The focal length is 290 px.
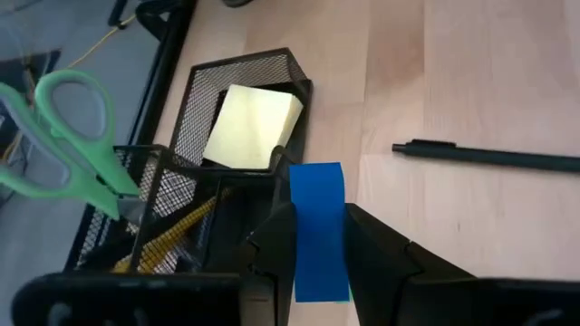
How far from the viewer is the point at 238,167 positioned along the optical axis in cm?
26.3

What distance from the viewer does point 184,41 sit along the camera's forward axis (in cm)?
39.0

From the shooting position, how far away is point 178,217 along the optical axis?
0.207 meters

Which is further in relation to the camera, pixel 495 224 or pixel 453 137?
pixel 453 137

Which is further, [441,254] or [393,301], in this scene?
[441,254]

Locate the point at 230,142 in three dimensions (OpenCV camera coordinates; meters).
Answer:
(-0.058, -0.022, 0.275)

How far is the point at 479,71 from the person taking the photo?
0.223 m

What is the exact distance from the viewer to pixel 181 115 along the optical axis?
0.268m

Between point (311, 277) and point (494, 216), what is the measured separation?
0.481 ft

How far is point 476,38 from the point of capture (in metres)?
0.233

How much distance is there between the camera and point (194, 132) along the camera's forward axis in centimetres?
29.3

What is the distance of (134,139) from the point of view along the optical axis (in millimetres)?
334

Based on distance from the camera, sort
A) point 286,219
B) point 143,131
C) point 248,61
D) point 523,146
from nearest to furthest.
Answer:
1. point 286,219
2. point 523,146
3. point 248,61
4. point 143,131

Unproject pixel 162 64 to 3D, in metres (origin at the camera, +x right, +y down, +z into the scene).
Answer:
(-0.163, -0.127, 0.366)

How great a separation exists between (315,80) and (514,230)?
196mm

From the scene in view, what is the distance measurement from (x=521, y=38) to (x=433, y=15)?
0.071 meters

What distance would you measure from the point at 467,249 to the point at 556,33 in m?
0.170

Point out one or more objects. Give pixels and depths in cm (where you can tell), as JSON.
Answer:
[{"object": "black mesh organizer", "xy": [196, 100]}, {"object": "blue eraser", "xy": [316, 196], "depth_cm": 11.2}]
